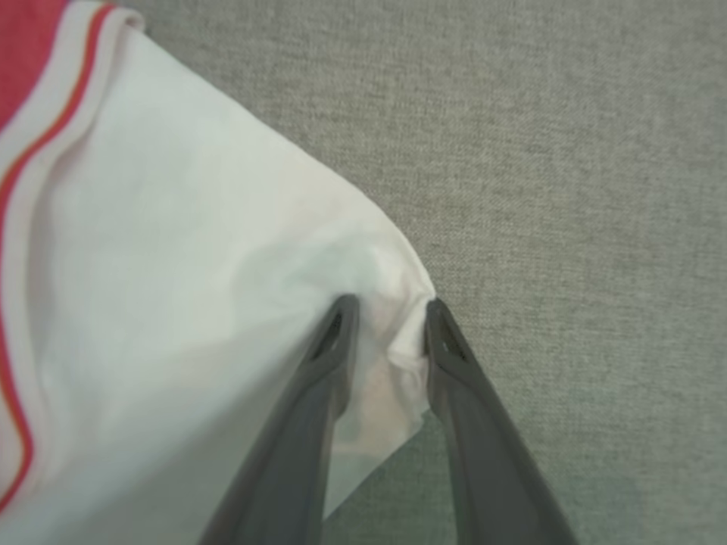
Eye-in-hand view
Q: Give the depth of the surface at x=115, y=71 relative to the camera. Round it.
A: ~9cm
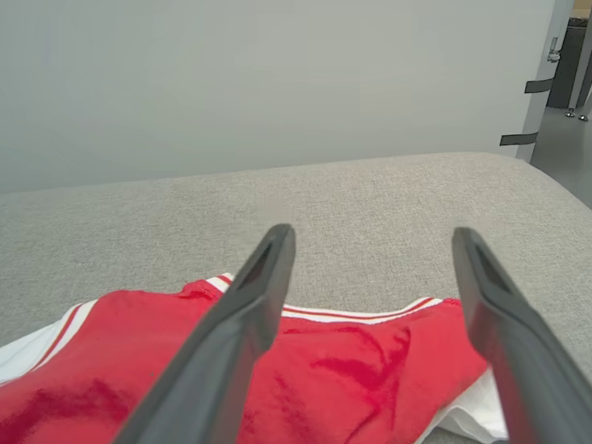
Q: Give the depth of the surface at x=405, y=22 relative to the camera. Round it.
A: ~48cm
